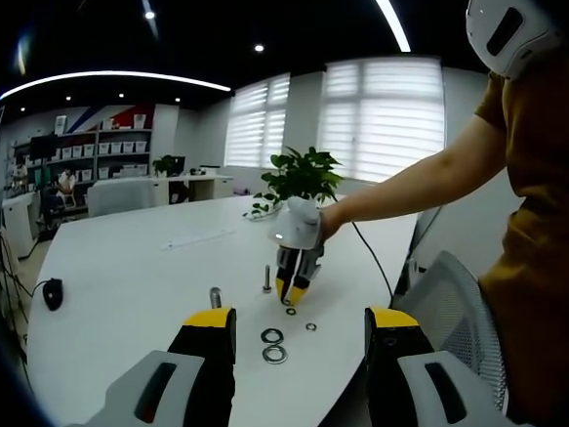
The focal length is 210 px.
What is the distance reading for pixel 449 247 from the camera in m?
1.73

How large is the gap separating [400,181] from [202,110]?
5831 mm

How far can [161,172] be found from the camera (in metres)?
2.31

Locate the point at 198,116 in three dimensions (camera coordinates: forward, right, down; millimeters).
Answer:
(4906, -2383, -2669)

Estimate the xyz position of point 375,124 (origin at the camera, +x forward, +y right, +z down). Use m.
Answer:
(2.256, 1.130, -1.133)

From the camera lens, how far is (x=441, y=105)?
5.414 feet

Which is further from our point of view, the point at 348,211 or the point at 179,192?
the point at 179,192

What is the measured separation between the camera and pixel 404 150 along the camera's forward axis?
2072mm

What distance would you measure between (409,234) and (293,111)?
9.020 ft

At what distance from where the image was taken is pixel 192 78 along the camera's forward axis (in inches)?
126.78

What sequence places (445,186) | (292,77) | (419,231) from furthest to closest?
1. (292,77)
2. (419,231)
3. (445,186)

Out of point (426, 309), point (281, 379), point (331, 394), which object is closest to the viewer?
point (331, 394)

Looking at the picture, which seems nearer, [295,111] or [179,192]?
[179,192]

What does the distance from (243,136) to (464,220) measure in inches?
155.97

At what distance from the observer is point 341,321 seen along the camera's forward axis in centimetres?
32.4

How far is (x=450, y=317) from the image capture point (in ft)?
0.64

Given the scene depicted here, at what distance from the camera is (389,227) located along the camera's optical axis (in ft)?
3.37

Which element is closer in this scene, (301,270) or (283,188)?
(301,270)

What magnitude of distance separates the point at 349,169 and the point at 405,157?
0.76m

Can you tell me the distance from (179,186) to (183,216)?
1.91 metres

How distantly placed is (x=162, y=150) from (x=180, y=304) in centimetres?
492.0

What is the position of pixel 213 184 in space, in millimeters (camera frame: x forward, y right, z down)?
(2518, -912, -377)

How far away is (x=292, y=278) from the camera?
1.251 ft
